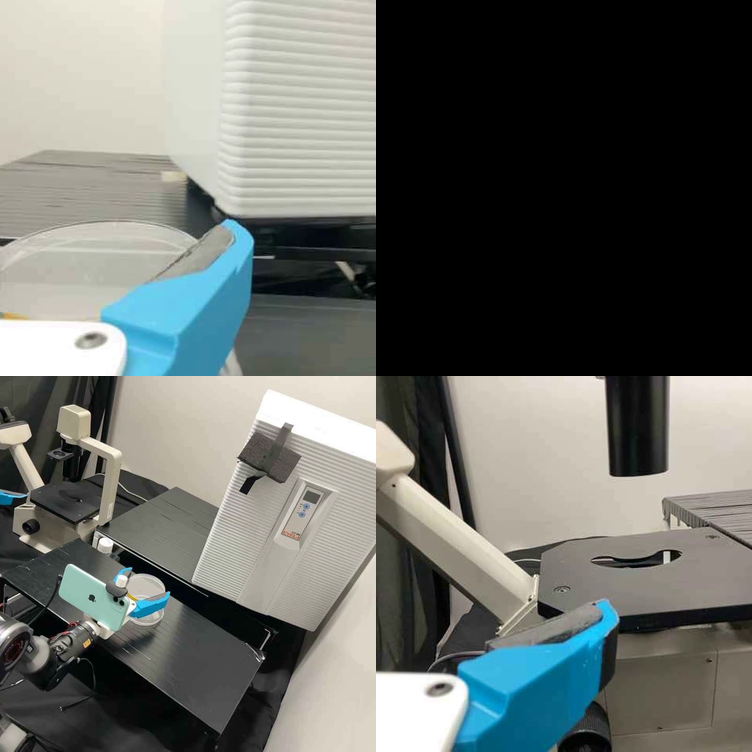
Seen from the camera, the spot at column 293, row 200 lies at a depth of 30cm.
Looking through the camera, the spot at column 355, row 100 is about 28cm away.
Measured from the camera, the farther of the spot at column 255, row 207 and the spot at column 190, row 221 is the spot at column 190, row 221.
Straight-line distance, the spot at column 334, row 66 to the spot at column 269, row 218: 12cm.
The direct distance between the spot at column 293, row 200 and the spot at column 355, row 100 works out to 8cm.
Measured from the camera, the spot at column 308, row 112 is 28cm away.
